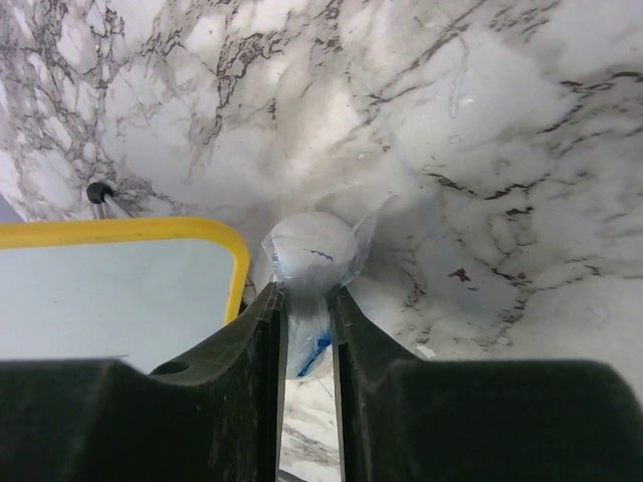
Subtracting the depth of the spot at pixel [489, 200] from that of the spot at pixel [316, 138] gives 2.4 centimeters.
By my estimate, the spot at pixel [46, 99] is 24.0 centimeters from the camera.
The real-world distance between the spot at pixel [183, 34] and the spot at pixel [316, 138] is approximately 6.4 centimeters.
From where the picture was taken, the spot at pixel [136, 364] is about 20.6 centimeters away.
